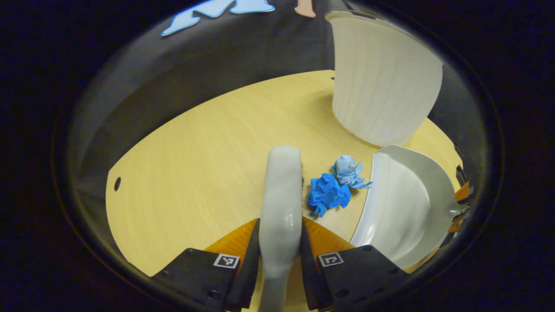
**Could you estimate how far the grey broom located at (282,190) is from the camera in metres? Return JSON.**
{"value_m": 0.124}

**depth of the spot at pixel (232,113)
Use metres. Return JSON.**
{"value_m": 0.296}

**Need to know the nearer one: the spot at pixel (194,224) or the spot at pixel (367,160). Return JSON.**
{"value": "spot at pixel (194,224)"}

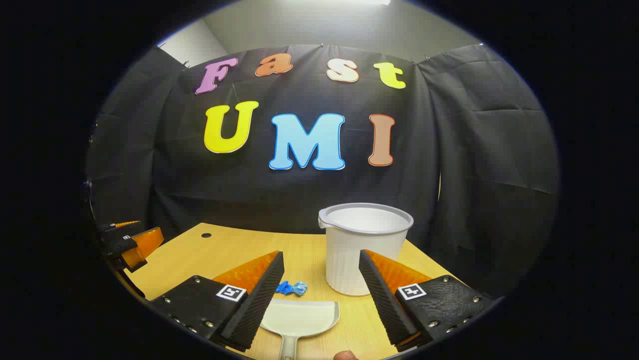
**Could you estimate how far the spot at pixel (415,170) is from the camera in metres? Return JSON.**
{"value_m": 0.616}

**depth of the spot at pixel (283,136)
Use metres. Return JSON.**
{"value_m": 0.591}

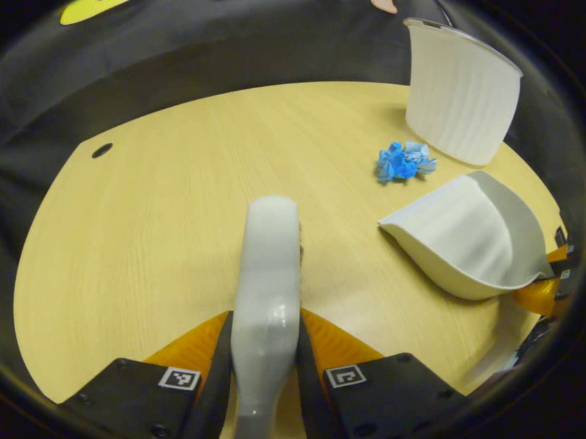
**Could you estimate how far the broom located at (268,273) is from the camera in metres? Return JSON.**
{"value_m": 0.122}

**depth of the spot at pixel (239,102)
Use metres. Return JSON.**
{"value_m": 0.394}

